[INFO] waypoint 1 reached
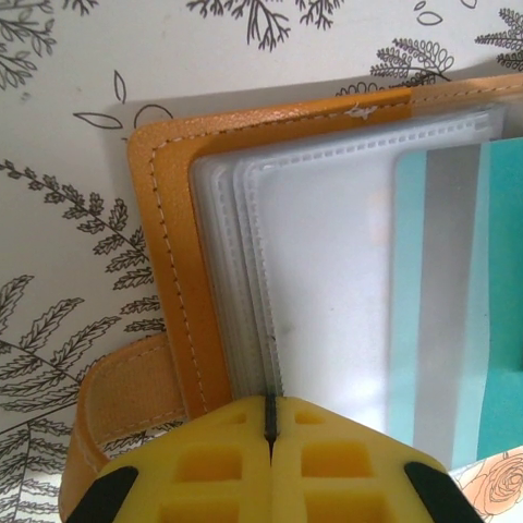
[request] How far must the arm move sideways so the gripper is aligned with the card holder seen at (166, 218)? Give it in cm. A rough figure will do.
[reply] 2 cm to the left to line up with the card holder seen at (166, 218).
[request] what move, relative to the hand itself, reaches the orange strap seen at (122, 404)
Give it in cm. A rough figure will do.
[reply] 3 cm to the left, 1 cm up and 0 cm back in the gripper frame.
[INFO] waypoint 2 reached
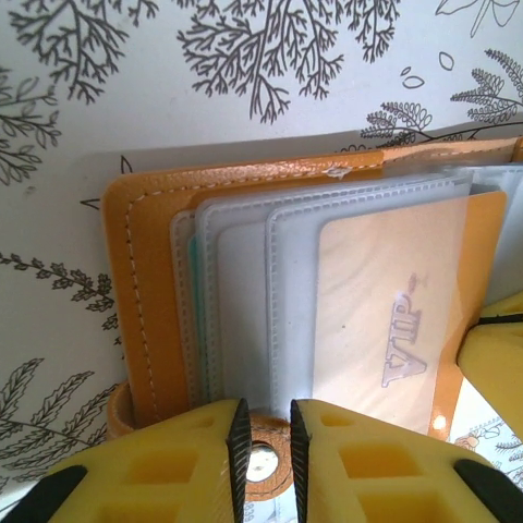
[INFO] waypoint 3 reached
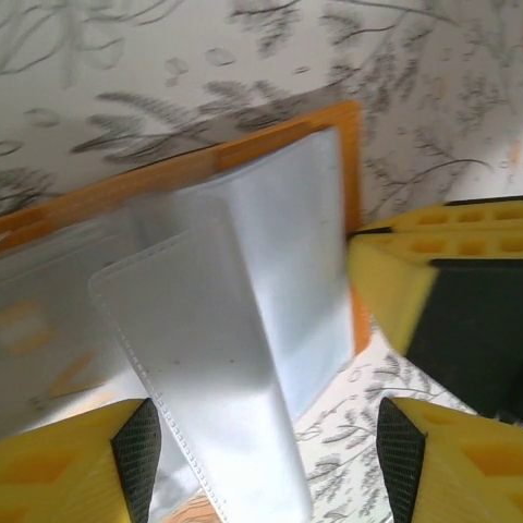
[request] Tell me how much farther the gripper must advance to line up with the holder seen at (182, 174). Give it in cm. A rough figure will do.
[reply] Approximately 4 cm.
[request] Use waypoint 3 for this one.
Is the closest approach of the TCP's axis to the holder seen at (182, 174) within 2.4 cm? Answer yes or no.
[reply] No
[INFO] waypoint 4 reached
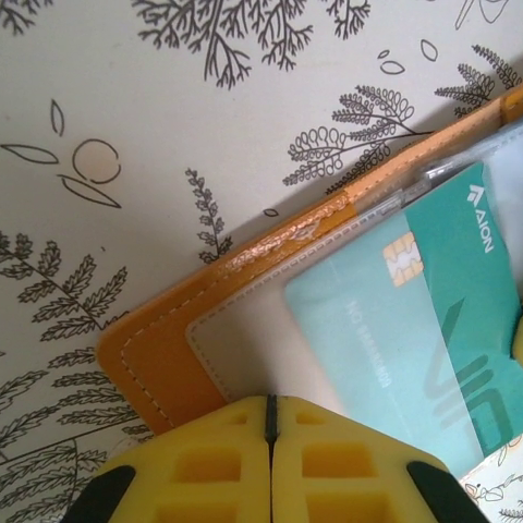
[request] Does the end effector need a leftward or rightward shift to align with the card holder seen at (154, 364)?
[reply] I'm going with left.
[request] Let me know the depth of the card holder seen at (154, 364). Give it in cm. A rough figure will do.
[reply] 8 cm, roughly.
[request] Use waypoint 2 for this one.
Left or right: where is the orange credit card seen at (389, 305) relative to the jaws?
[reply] right
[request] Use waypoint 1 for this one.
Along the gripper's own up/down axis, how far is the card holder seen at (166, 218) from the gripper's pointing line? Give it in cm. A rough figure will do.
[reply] Should be 4 cm up.
